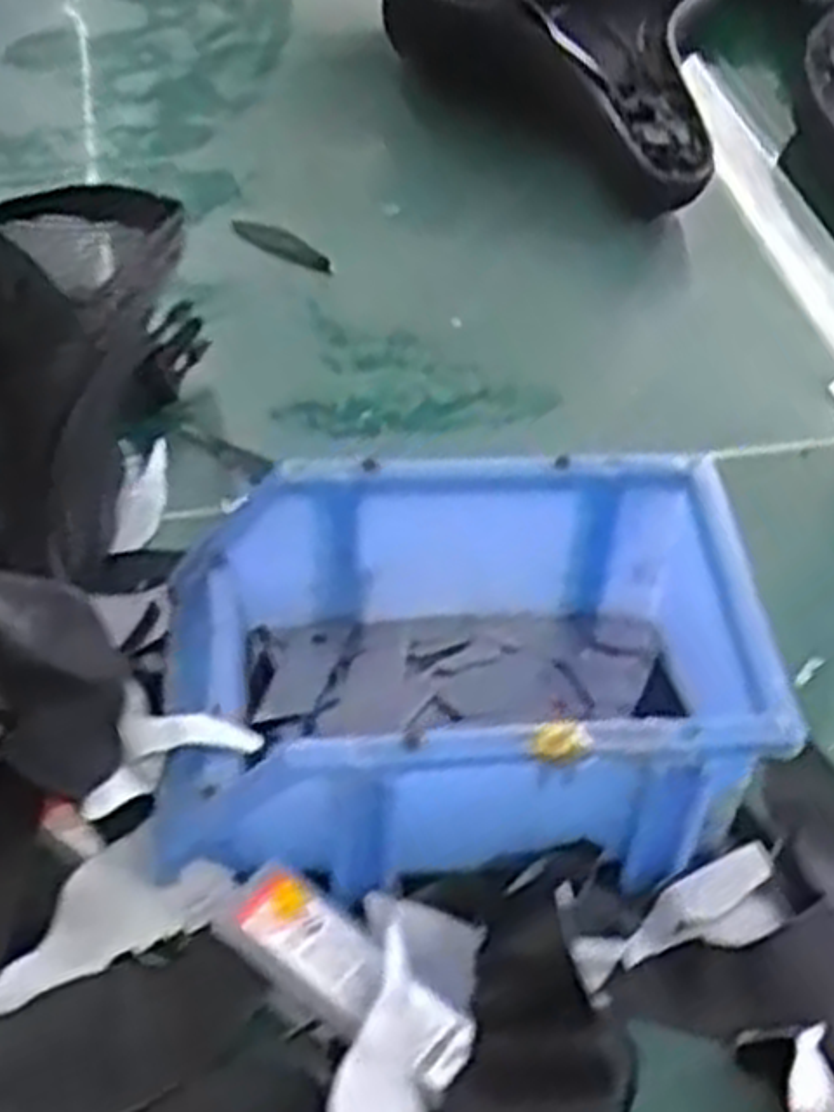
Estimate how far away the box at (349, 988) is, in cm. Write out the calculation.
Endpoints: (214, 932), (482, 932)
Physical span ≈ 7.4 cm
Span in the image = 482 - 214 = 268 px
Focal length ≈ 1360 px
Depth = focal length · physical span / span in the image = 1360 · 7.4 / 268 = 37.6 cm
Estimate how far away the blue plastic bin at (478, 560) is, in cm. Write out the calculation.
Endpoints: (164, 684), (787, 671)
Physical span ≈ 19.3 cm
Span in the image = √((787 - 164)² + (684 - 671)²) = 623 px
Depth = focal length · physical span / span in the image = 1360 · 19.3 / 623 = 42.1 cm
